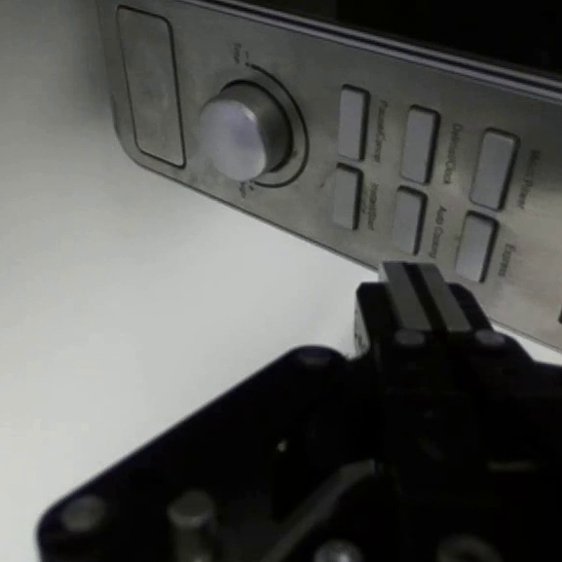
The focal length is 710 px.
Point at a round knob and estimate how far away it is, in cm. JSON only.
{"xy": [245, 128], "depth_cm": 22.2}
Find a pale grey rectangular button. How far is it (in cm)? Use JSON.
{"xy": [423, 118], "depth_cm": 19.3}
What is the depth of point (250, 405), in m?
0.108
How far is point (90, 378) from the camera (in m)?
0.358
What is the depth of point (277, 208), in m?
0.248
